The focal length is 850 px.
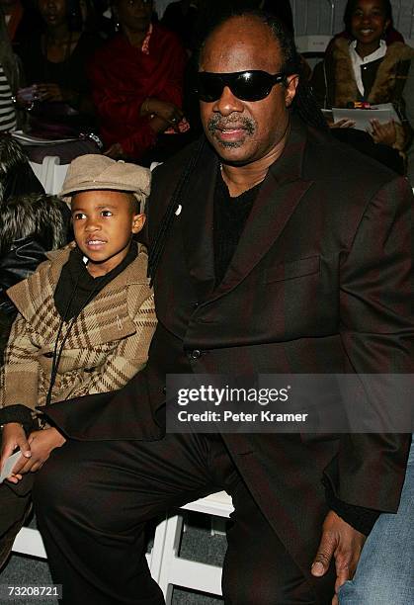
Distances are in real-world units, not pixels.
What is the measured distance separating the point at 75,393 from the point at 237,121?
95cm

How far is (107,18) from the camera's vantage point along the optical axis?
22.0 feet

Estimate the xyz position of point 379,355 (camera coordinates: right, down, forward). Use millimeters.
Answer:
(433, 132, 2129)

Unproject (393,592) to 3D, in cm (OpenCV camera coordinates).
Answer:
(44, 68, 200)

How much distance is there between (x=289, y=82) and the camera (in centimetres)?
233

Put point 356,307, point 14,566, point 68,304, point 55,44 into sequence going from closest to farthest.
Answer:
point 356,307, point 68,304, point 14,566, point 55,44

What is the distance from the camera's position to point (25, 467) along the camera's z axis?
96.2 inches

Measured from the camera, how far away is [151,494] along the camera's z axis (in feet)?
7.76

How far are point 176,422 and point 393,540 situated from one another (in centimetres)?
68

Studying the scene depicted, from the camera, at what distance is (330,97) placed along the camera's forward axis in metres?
5.03

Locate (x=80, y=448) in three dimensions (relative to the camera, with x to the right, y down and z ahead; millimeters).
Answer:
(-358, 412, 2402)

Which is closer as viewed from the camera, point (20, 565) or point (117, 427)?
point (117, 427)

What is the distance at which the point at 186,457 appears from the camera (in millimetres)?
2379

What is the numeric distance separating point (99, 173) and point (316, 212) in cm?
71

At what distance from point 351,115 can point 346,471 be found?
249cm

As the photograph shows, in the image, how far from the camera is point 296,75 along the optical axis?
235 centimetres

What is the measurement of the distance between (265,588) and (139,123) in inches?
135

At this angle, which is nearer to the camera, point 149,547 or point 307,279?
point 307,279

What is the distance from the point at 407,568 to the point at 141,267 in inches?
45.9

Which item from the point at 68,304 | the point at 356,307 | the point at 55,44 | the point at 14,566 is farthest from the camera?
the point at 55,44

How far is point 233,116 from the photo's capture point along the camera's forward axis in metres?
2.27

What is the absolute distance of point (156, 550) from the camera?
2.75 m

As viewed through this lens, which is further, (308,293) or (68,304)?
(68,304)
